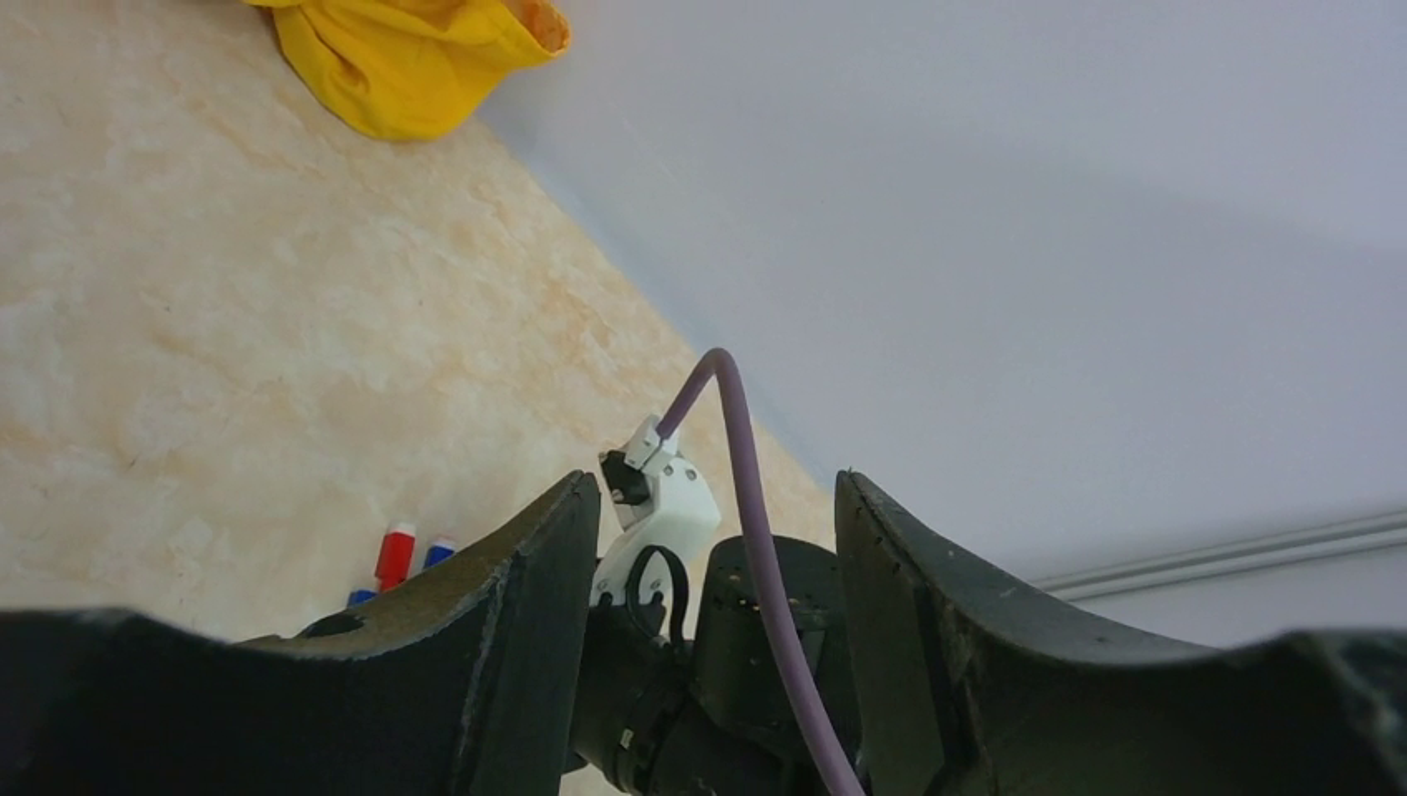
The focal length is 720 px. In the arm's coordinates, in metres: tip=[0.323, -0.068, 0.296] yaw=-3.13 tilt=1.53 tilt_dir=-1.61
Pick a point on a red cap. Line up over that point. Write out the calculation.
Red cap: pixel (397, 554)
Going straight down, the gripper lands at: (154, 694)
Error right in the image ≈ 0.077 m
Error up in the image ≈ 0.084 m
Image right, in the arm's axes = (cos(yaw), sin(yaw)) = (cos(-3.13), sin(-3.13)) = (-1.000, -0.012)
Image up, in the arm's axes = (-sin(yaw), cos(yaw)) = (0.012, -1.000)
Move = error right × image right + error up × image up = 0.077 × (-1.000, -0.012) + 0.084 × (0.012, -1.000) = (-0.076, -0.085) m
New position = tip + move = (0.323, -0.068) + (-0.076, -0.085) = (0.247, -0.153) m
Length of the move = √((-0.076)² + (-0.085)²) = 0.114 m
Lined up before the move (within 0.02 m)? 0.114 ≥ 0.02, so no
